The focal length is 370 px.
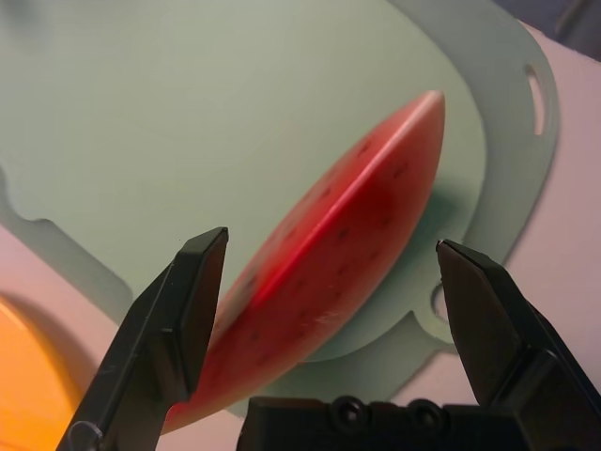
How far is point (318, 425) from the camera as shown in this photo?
5.8cm

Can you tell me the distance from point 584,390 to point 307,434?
0.174 ft

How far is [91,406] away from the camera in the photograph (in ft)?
0.208

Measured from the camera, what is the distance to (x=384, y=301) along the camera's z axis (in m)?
0.172

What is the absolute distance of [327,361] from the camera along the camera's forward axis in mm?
183

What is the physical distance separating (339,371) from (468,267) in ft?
0.332

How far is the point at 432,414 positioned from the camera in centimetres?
6.0

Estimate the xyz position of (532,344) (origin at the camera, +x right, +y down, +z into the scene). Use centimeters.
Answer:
(4.8, 2.4, 7.7)

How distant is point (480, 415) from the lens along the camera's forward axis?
6.0 cm

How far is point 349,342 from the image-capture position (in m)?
0.178

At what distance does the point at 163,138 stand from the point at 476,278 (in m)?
0.153

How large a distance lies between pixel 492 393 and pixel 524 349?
0.017 metres

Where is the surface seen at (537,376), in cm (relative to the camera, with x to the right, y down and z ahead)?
(5.0, 3.1, 7.7)

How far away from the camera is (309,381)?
0.186 metres

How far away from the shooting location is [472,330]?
0.099m

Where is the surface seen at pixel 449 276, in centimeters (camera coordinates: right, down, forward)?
(4.6, 1.5, 11.5)

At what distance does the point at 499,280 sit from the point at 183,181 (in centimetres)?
14.3
